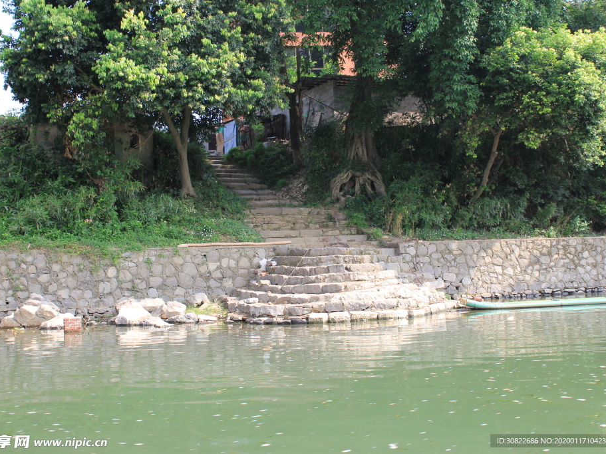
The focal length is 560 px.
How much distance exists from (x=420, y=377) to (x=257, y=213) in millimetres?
10455

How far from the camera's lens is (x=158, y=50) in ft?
37.7

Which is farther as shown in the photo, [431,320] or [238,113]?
[238,113]

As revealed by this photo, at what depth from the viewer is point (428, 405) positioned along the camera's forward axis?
4.81m

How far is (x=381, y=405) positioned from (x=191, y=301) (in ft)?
25.2

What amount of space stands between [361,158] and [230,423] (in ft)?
43.6

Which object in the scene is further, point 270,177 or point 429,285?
point 270,177

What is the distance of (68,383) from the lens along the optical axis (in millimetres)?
5926

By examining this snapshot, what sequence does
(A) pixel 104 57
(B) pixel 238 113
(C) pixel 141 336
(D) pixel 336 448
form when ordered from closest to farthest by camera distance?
(D) pixel 336 448 < (C) pixel 141 336 < (A) pixel 104 57 < (B) pixel 238 113

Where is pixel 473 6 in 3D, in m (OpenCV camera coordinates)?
(4.15, -5.35, 13.44)

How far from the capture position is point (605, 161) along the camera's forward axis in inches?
638

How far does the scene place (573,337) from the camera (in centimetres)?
781

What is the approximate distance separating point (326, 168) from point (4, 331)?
1038 centimetres

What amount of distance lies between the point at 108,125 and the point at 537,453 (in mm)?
12835

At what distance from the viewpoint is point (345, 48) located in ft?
53.9

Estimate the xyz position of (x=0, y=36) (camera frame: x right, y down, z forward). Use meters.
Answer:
(-6.62, -4.19, 12.24)

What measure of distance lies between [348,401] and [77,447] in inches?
89.0

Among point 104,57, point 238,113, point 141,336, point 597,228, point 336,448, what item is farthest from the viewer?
point 597,228

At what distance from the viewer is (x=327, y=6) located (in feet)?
47.0

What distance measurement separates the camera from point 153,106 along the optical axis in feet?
39.0

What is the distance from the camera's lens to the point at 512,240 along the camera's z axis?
14.6 m

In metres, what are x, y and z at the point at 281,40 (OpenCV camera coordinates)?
(-0.55, -4.87, 14.48)

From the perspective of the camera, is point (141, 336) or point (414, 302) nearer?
point (141, 336)
